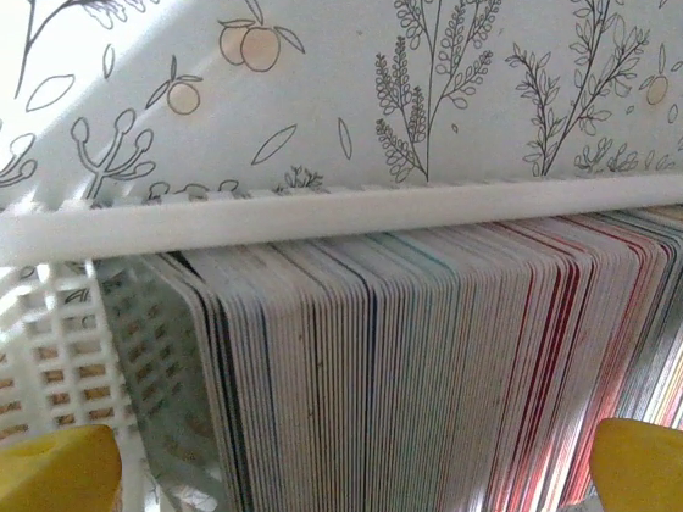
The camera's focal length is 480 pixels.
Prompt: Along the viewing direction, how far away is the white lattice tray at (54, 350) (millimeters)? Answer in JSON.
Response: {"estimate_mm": 109}

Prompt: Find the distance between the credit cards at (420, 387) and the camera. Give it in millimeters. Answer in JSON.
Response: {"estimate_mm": 89}

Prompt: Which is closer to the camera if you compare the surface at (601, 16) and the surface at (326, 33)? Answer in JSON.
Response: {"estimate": "surface at (326, 33)"}

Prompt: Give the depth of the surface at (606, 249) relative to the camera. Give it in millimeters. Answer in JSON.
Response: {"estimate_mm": 96}

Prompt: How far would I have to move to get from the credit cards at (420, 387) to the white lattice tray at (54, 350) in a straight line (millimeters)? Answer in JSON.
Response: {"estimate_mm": 83}

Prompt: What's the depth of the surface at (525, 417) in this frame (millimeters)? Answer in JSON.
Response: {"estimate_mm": 107}

